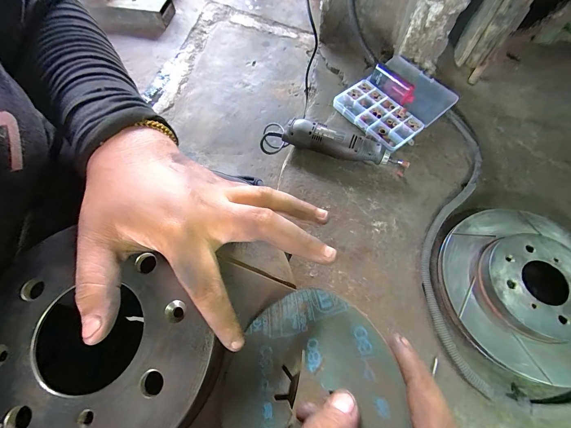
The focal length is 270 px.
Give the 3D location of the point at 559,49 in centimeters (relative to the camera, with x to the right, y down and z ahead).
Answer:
(60.4, -36.4, 60.1)

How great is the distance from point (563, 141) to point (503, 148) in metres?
0.131

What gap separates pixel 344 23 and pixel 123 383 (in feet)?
2.526

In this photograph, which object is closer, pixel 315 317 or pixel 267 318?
pixel 315 317

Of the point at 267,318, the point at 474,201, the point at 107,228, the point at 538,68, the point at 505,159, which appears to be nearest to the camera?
the point at 107,228

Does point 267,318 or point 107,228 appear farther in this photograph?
point 267,318

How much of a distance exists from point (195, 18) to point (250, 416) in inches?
55.96

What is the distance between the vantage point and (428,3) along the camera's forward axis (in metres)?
0.525

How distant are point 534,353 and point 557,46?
65.6cm

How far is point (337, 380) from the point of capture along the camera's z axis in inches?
5.48

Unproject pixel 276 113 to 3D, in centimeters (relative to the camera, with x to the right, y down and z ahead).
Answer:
(-3.0, -32.6, 87.9)

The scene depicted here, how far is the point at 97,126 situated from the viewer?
0.574 ft

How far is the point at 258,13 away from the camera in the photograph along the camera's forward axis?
117.1 centimetres

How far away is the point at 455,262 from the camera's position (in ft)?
1.402

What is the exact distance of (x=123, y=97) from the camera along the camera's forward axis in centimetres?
19.7

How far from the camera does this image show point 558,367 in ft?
1.186

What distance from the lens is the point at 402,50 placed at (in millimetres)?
603

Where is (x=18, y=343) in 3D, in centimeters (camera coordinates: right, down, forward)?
(-15.9, 7.7, 16.2)

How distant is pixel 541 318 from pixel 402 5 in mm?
637

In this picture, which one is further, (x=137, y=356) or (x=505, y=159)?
(x=505, y=159)

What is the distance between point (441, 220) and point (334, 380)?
41.6 centimetres

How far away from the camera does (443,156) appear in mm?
540

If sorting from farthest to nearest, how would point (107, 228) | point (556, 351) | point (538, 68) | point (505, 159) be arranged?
1. point (538, 68)
2. point (505, 159)
3. point (556, 351)
4. point (107, 228)
